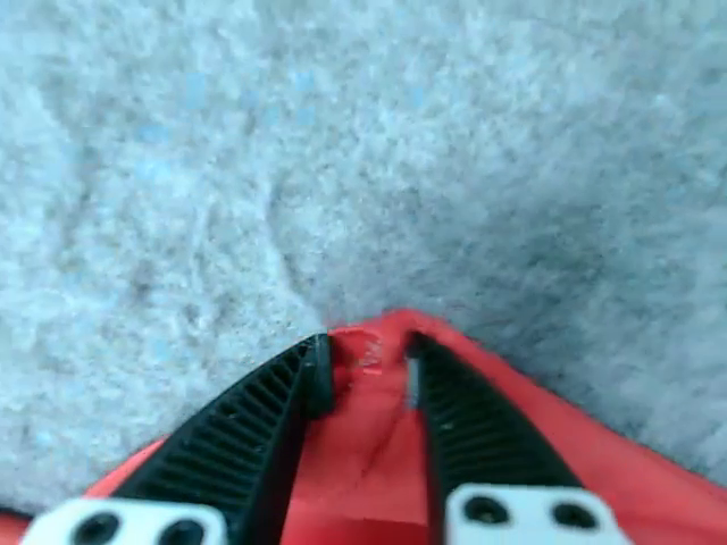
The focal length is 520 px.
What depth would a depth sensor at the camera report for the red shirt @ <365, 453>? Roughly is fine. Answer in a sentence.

The red shirt @ <365, 453> sits 13 cm from the camera.

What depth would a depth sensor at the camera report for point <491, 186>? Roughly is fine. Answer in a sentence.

Point <491, 186> sits 12 cm from the camera.

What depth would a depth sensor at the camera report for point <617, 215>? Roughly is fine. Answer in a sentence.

Point <617, 215> sits 12 cm from the camera.

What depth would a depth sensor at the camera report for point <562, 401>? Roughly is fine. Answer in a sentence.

Point <562, 401> sits 13 cm from the camera.

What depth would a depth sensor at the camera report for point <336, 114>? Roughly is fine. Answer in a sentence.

Point <336, 114> sits 11 cm from the camera.

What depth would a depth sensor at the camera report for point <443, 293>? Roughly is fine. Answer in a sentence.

Point <443, 293> sits 13 cm from the camera.

